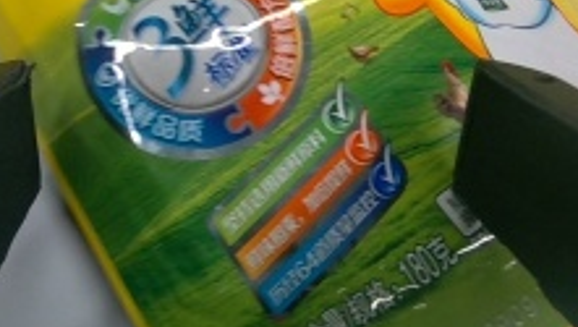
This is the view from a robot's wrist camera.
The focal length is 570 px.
- depth order the spot at (576, 160) vs the glossy yellow-green pouch at (312, 108) - farther: The glossy yellow-green pouch at (312, 108).
- lens-to-spot at (197, 14) distance: 4.1 inches.
- the spot at (304, 30)–the glossy yellow-green pouch at (312, 108) distance: 0.6 inches.
- estimated depth of the spot at (414, 257): 4.0 inches.
- measured distance the spot at (197, 14) to the spot at (500, 197): 2.4 inches.
